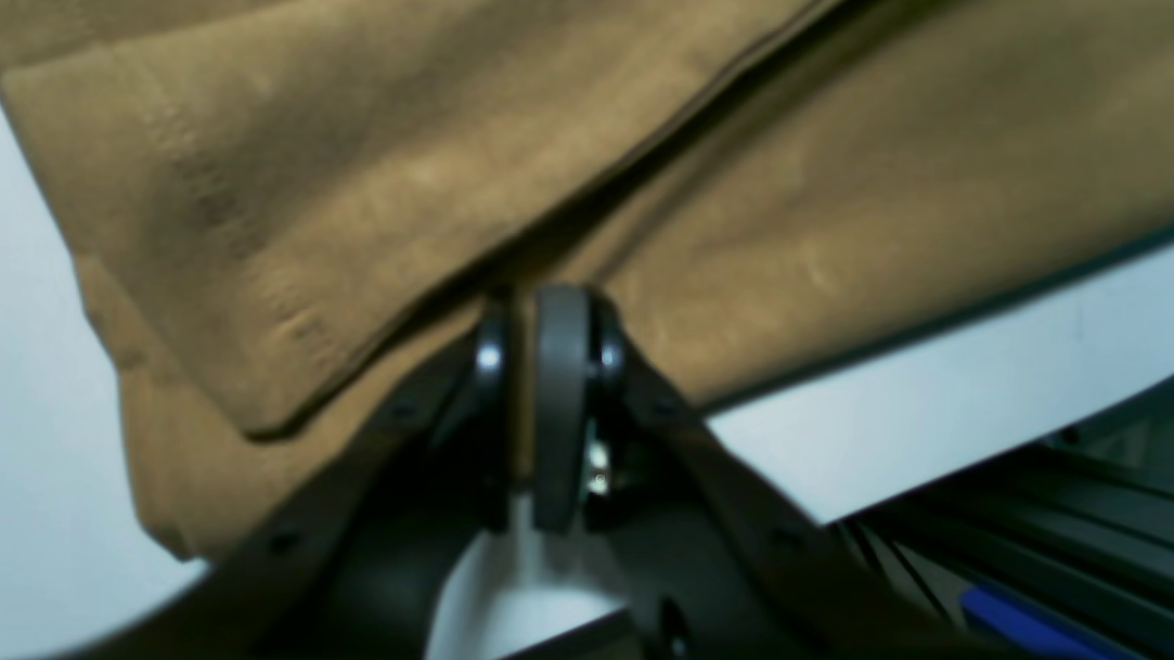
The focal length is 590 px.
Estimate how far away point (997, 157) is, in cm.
12.7
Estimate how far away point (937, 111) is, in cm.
12.6
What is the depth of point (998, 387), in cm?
13.3
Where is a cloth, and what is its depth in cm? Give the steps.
Position in the image: (802, 147)
Edges: (73, 259), (1085, 259)
Size in the image = 1085 - 73 = 1012 px
True size ~ 21.5 cm
Distance from the camera = focal length * true size / size in the image = 590 * 21.5 / 1012 = 12.5 cm
